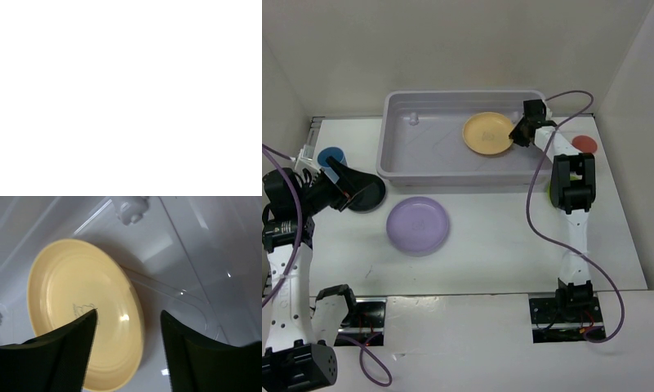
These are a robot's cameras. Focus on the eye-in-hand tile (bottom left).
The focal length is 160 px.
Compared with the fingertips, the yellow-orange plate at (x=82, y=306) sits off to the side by 6.5 centimetres left.
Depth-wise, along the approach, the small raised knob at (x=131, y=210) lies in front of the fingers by 8.8 centimetres.
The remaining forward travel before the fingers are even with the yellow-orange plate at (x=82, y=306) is 4.3 centimetres.
